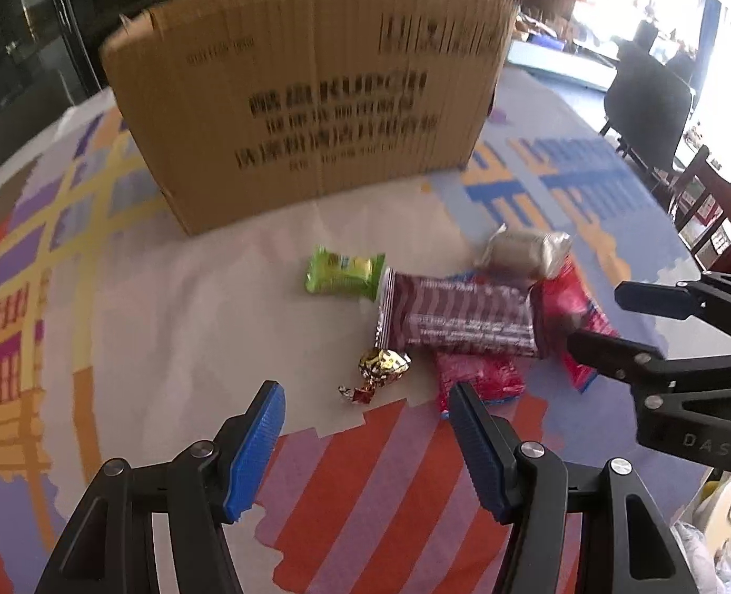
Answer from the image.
The depth of the point at <223, 74> is 0.117m.
The segment joining the point at <223, 74> and the point at <246, 476> has a length of 0.164m.
The distance from the camera to the point at <279, 503> is 0.138m.
With the point at <246, 476> set to zero depth, the point at <111, 320> sits at 0.106m.
The distance separating the point at <535, 272> and the point at <111, 320> is roughly 0.278m.
The segment joining the point at <576, 153> and the point at <395, 97> has a length of 0.255m.
